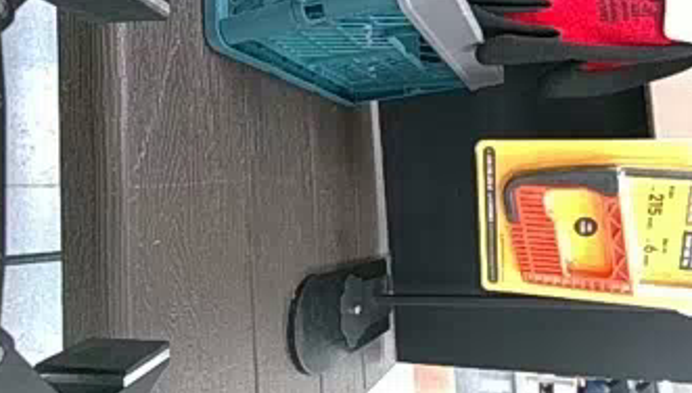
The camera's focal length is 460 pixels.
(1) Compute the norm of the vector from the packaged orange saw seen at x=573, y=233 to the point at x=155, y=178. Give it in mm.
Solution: 245
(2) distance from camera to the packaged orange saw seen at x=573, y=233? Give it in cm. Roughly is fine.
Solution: 28
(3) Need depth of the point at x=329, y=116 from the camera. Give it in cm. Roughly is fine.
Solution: 41
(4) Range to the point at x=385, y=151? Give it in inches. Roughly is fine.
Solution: 19
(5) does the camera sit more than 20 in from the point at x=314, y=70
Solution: No
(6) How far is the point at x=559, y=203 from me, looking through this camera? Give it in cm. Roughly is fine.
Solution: 28
